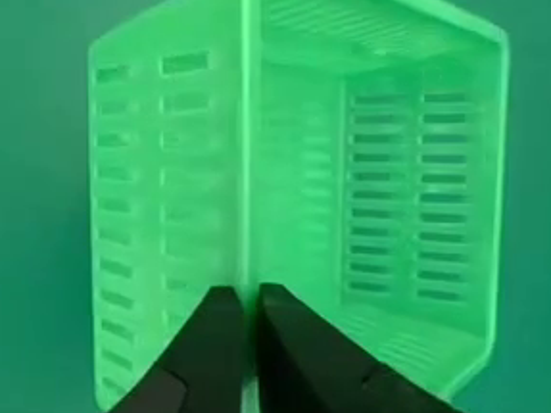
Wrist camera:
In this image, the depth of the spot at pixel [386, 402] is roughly 3 in.
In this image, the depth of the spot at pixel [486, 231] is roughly 8 in.
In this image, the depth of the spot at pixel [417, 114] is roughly 9 in.
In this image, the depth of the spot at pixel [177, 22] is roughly 5 in.
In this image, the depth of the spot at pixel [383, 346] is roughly 8 in.
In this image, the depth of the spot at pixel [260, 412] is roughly 4 in.
